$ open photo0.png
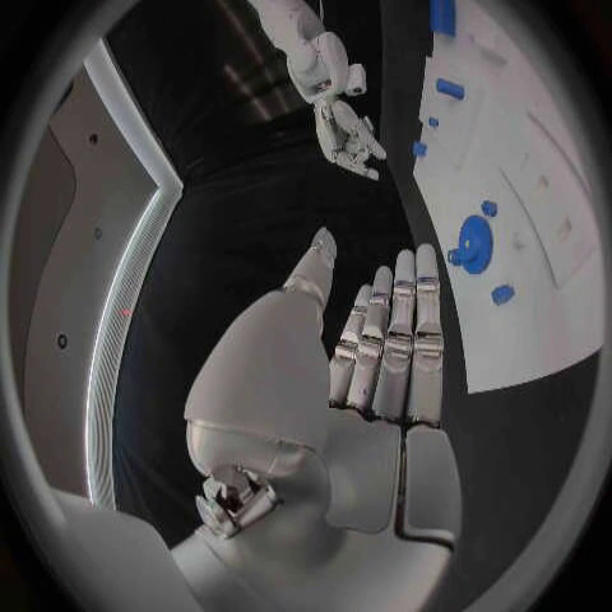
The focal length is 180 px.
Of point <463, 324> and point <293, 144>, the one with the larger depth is point <293, 144>.
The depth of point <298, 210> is 1023 mm.
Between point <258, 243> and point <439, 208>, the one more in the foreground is point <439, 208>.
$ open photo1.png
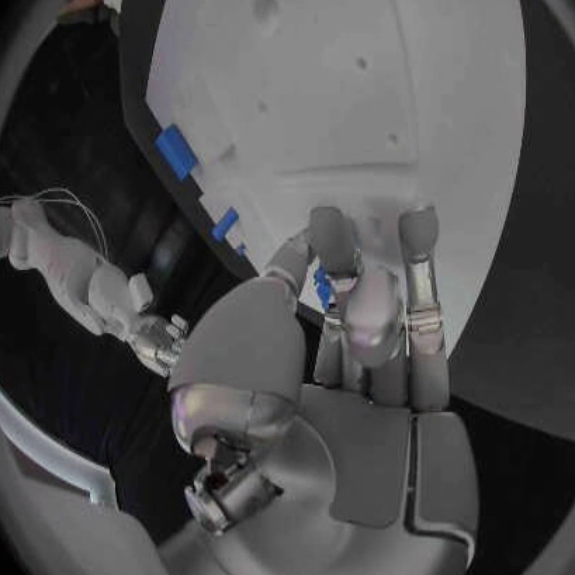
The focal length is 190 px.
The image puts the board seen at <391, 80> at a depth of 50 mm.
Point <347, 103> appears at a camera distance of 68 mm.
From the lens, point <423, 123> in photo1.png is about 58 mm away.
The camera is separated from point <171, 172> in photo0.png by 1319 mm.
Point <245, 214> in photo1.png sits 213 mm from the camera.
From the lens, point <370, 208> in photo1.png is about 106 mm away.
